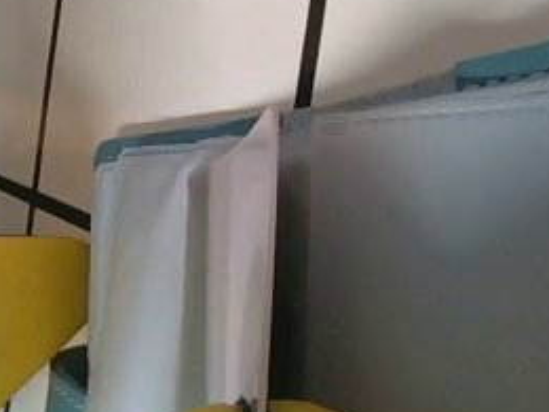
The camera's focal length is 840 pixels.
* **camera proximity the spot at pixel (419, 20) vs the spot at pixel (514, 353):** The spot at pixel (514, 353)
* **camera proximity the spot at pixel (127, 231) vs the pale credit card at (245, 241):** The pale credit card at (245, 241)
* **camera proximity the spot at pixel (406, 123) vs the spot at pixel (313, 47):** The spot at pixel (406, 123)
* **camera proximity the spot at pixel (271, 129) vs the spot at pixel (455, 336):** The spot at pixel (455, 336)
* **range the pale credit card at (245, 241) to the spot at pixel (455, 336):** 3.2cm
